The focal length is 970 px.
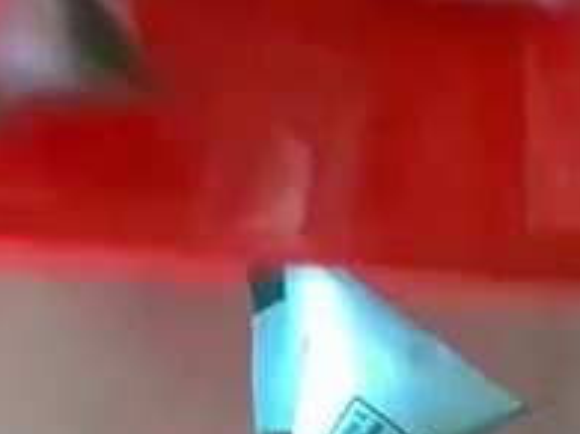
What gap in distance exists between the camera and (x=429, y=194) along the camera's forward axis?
0.464 ft

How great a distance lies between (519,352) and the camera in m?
0.15

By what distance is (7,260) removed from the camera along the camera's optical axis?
14.7 centimetres

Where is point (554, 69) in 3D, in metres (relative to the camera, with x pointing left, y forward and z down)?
(-0.038, 0.146, -0.021)

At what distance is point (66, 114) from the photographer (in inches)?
5.45

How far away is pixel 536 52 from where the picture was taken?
0.481 feet

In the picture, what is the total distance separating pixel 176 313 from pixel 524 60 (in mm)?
63

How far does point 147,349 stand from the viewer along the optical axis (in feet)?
0.48

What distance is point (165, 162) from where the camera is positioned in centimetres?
13.8

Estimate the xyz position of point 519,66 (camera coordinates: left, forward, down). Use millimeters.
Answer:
(-33, 146, -21)

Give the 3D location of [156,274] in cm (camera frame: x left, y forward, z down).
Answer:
(2.1, 14.9, 0.9)

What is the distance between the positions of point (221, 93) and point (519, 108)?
0.04m

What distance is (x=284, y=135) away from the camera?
0.14 m

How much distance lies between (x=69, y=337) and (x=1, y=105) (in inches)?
1.41

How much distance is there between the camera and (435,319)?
149 mm

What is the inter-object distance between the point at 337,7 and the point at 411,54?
1.3cm
